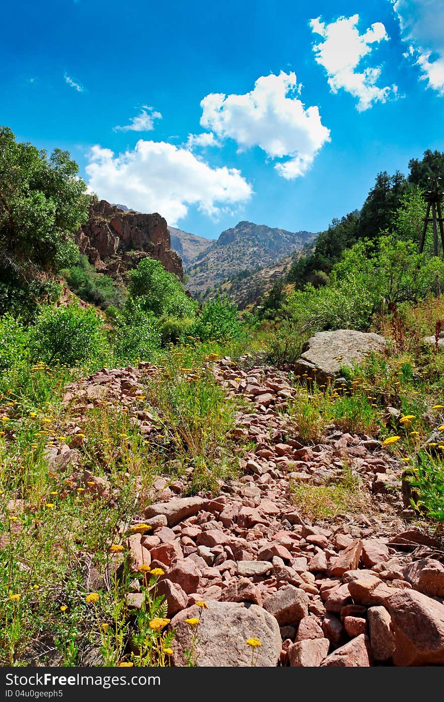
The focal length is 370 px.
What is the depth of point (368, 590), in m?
1.63
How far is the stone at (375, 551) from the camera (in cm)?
200.4
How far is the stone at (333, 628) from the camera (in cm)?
159.2
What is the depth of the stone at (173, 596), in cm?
171.8
